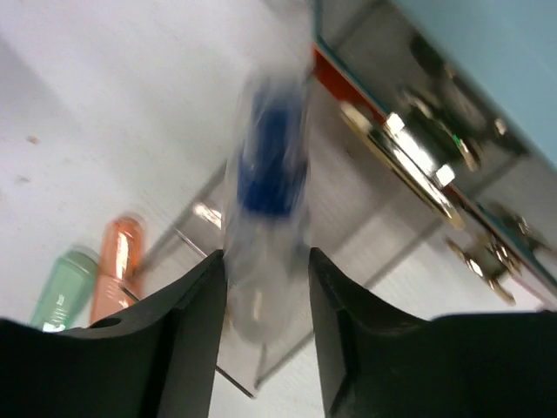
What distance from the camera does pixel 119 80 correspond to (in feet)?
0.644

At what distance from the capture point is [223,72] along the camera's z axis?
190mm

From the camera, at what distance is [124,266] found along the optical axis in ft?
0.697

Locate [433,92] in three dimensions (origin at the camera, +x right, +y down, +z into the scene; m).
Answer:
(0.028, -0.022, 0.063)

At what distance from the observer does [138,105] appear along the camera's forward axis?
19.9 centimetres

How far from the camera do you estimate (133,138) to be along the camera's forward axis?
204mm

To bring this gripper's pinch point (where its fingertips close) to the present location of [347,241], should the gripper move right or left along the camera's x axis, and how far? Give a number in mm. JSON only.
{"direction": "right", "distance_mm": 46}

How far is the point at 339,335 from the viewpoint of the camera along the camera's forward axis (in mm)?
76

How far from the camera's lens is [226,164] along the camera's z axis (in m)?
0.202

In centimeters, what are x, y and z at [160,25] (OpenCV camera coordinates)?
(-6.6, -10.2, 18.7)

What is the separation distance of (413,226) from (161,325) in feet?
0.541

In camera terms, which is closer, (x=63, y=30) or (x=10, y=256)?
(x=63, y=30)

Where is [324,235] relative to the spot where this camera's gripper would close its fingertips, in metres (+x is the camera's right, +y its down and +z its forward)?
(0.032, -0.005, 0.058)

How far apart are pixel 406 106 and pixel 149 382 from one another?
0.249ft

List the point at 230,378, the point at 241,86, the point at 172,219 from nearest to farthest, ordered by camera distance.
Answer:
the point at 241,86, the point at 172,219, the point at 230,378

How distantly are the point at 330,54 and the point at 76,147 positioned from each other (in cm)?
17.3

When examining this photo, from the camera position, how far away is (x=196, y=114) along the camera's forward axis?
0.645 ft

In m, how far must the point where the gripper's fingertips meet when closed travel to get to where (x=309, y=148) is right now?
0.074

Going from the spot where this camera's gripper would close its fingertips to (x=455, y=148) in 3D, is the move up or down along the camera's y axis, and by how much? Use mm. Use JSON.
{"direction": "up", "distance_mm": 33}

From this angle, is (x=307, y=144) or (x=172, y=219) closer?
(x=307, y=144)

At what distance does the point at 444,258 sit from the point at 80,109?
0.233 metres

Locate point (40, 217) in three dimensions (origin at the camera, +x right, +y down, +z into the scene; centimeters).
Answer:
(-15.6, 0.4, 22.2)

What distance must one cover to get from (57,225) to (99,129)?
72 millimetres

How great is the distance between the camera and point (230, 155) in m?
0.200

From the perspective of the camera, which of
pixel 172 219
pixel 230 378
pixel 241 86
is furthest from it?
pixel 230 378

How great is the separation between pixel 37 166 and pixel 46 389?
21.8cm

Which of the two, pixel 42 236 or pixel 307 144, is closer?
pixel 307 144
